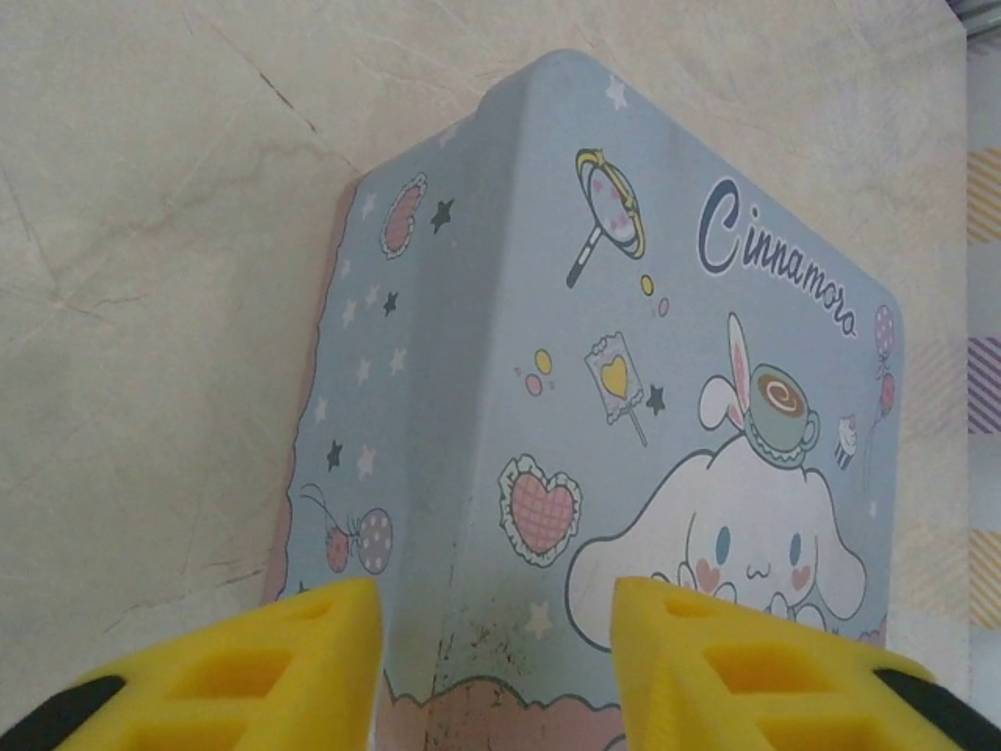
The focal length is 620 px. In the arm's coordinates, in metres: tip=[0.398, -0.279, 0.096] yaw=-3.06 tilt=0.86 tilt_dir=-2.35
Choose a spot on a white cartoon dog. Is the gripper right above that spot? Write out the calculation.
White cartoon dog: at (739, 528)
Where the gripper would land: (483, 605)
Offset right in the image ~ 0.074 m
Offset up in the image ~ 0.004 m
Image right, in the arm's axes = (cos(yaw), sin(yaw)) = (cos(-3.06), sin(-3.06)) = (-0.997, -0.082)
Image up, in the arm's axes = (-sin(yaw), cos(yaw)) = (0.082, -0.997)
Move = offset right * image right + offset up * image up = 0.074 * (-0.997, -0.082) + 0.004 * (0.082, -0.997) = (-0.073, -0.010) m
New position = tip + move = (0.398, -0.279) + (-0.073, -0.010) = (0.325, -0.289) m
Distance to move = sqrt((-0.073)**2 + (-0.010)**2) = 0.074 m
Lined up (within 0.02 m)? 0.074 >= 0.02, so no
